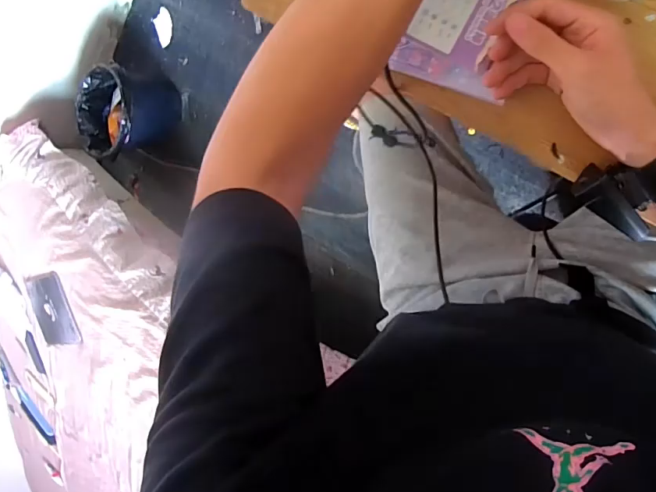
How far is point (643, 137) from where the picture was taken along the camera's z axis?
10.50 inches

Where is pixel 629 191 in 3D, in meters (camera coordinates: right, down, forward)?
(0.222, -0.035, 0.307)

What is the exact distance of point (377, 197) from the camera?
2.097 ft

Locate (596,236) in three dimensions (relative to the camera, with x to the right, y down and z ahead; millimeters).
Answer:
(324, -3, 523)

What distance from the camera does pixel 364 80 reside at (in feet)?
0.962

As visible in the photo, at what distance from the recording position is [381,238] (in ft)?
2.093

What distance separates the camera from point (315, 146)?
29.6 centimetres

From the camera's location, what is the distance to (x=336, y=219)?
1332 mm

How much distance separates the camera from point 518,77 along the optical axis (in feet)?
1.057

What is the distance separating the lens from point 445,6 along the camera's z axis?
13.24 inches

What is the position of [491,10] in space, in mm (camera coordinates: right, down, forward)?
(119, -181, 321)

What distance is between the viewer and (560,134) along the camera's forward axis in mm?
359
